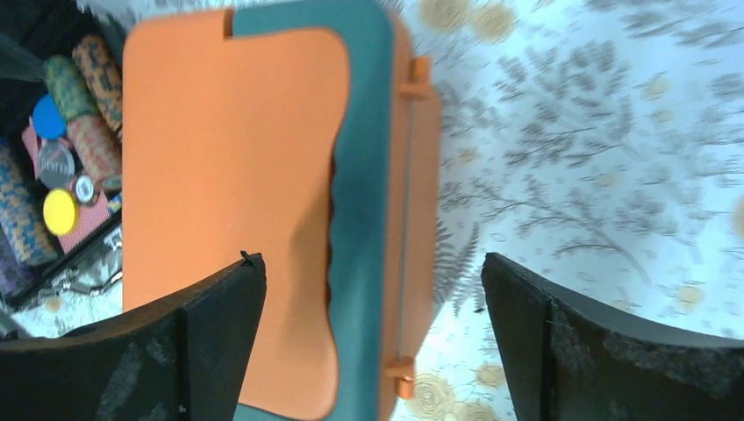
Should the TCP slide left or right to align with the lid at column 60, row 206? Left
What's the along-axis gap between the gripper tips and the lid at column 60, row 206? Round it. 19 centimetres
